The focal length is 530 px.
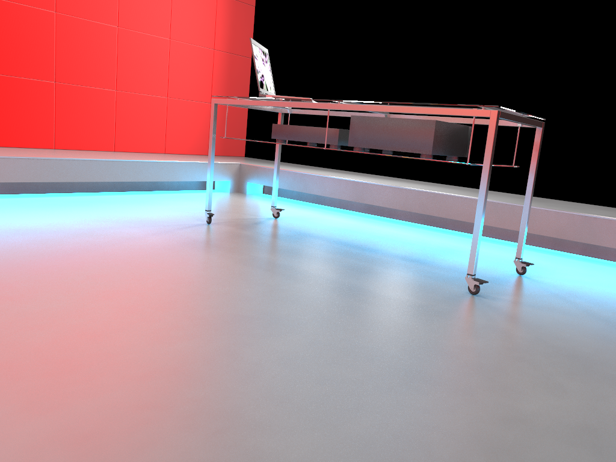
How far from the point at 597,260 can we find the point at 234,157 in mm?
3406

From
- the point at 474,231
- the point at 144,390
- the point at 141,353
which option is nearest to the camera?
the point at 144,390

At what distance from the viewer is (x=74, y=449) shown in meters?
0.85

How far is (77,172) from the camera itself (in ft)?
11.3

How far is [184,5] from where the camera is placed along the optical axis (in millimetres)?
4730

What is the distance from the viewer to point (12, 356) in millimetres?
1153

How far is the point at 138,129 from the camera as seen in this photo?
15.1ft

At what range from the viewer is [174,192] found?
13.6ft

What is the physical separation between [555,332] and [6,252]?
192cm

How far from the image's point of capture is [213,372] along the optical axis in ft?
3.83

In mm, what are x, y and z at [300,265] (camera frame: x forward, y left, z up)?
(2194, 31, -142)

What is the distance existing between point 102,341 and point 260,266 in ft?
3.00

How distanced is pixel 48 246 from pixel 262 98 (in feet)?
3.91

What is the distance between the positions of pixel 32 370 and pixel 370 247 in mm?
1846

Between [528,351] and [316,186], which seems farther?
[316,186]

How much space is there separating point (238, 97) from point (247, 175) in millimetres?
1762

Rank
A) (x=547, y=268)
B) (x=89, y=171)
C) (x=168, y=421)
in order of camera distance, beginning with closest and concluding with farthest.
(x=168, y=421)
(x=547, y=268)
(x=89, y=171)

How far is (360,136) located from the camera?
7.99ft

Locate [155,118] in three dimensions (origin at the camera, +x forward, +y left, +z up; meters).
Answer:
(4.71, 1.35, 1.00)

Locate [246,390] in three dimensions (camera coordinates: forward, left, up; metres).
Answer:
(1.10, 0.13, -0.33)

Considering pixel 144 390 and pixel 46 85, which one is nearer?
pixel 144 390

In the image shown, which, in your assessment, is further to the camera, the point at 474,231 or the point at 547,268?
the point at 547,268

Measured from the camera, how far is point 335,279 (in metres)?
2.03
